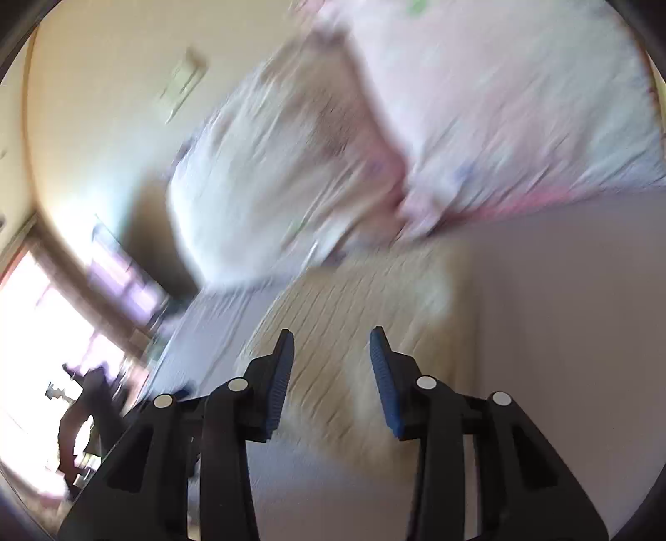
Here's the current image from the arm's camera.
How far is the spot at pixel column 262, row 271 from me, looking through this camera in centimeters? Use a full sentence. -> The z-distance from the camera to the spot at pixel column 262, row 271 is 43.5 cm.
Estimate the real-world distance between the spot at pixel column 194, row 115 and the spot at pixel column 262, row 271. Give it in centimeters. Use a full sentence. -> A straight line from the spot at pixel column 194, row 115 to the spot at pixel column 262, row 271 would be 40.5 cm long.
Estimate the camera's range to the spot at pixel column 317, row 102. Give it in centimeters. Use a full sentence. -> Along the camera's viewing axis, the spot at pixel column 317, row 102 is 27.6 cm out.
what is distance of the spot at pixel column 165, row 221 to the camera
Give it in centimeters. Use a full sentence. -> The distance from the camera to the spot at pixel column 165, row 221 is 75.1 cm.
I'd like the distance from the camera to the spot at pixel column 327, row 168. Give it in centimeters. Use a full sentence. -> Relative to the camera, the spot at pixel column 327, row 168 sits at a depth of 31.4 cm.
The spot at pixel column 165, row 221 and the spot at pixel column 317, row 102: distance in centimeters? Use a full sentence. -> The estimated distance from the spot at pixel column 317, row 102 to the spot at pixel column 165, row 221 is 73.9 cm.
